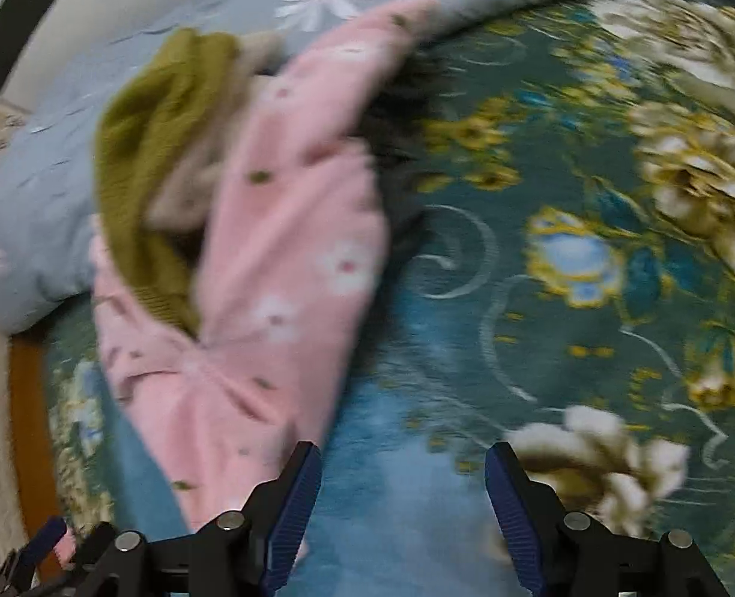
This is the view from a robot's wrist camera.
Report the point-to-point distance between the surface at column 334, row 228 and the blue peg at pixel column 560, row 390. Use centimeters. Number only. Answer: No blue peg in this image
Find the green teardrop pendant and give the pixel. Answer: No green teardrop pendant in this image
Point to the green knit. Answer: column 152, row 158
